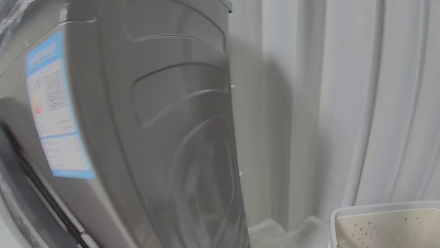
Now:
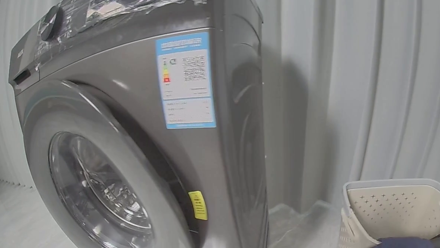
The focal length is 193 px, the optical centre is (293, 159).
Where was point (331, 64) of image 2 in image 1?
[322, 61]
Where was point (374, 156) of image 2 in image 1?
[372, 167]
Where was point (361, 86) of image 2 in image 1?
[358, 87]
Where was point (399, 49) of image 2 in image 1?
[403, 43]
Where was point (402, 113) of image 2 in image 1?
[406, 119]
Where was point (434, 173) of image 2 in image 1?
out of view
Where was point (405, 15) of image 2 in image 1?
[410, 3]
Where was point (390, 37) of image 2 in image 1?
[393, 28]
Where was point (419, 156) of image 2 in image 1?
[424, 167]
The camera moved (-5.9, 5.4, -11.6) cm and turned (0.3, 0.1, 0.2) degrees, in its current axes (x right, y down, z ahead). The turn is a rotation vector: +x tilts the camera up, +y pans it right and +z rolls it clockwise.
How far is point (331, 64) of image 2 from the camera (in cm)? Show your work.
Same point in image 1: (322, 61)
Lens distortion: too large to triangulate
Depth ≈ 74.1 cm
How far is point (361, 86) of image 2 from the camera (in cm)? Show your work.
Same point in image 1: (358, 87)
Lens distortion: too large to triangulate
Depth ≈ 70.8 cm
